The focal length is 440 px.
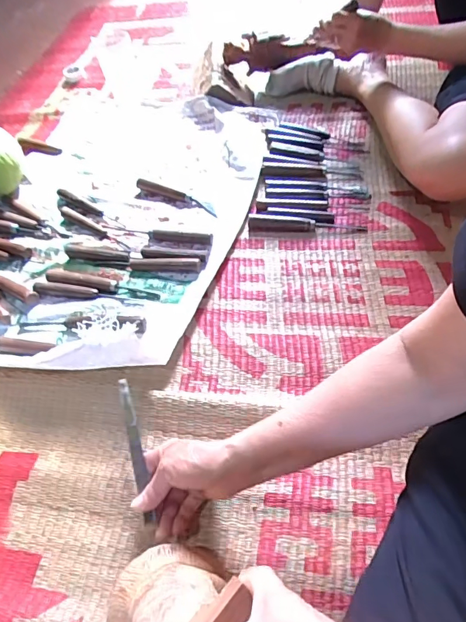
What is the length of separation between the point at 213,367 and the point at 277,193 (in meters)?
0.331

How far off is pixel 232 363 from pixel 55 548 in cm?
28.8

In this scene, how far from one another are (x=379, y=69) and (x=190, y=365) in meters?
0.690

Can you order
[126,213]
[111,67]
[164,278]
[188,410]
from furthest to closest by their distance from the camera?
[111,67]
[126,213]
[164,278]
[188,410]

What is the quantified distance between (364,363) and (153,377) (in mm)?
300

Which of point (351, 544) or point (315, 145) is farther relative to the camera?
point (315, 145)

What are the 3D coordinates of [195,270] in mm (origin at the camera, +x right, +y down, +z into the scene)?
(-56, -60, 663)

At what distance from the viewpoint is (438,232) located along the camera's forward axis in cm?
67.4

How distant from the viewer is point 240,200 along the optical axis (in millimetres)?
752

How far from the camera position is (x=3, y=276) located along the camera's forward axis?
0.682m

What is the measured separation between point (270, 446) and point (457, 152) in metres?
0.470

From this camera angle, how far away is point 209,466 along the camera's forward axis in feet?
1.368

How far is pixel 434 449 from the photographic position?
357mm

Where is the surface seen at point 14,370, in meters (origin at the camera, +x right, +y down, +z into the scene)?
(-0.295, 0.081, 0.591)

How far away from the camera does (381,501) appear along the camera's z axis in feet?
1.544

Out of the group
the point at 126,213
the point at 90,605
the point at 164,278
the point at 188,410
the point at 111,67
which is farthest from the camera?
the point at 111,67

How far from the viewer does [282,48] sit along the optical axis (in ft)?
2.858

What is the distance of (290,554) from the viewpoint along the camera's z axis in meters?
0.452

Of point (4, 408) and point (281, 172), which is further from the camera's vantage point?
point (281, 172)

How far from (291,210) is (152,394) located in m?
0.374

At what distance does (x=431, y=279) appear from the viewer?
624 millimetres

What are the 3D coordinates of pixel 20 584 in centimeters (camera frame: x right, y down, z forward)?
(-21.9, 28.2, 45.4)

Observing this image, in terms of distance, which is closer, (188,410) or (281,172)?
(188,410)
